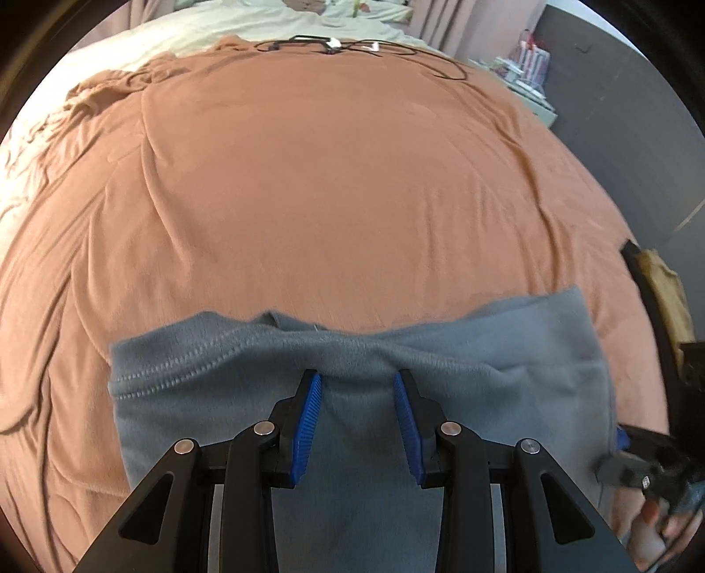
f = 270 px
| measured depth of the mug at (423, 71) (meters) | not found |
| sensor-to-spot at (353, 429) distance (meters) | 0.107 |
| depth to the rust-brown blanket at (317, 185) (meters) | 0.173 |
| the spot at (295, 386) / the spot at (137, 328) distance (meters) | 0.095 |
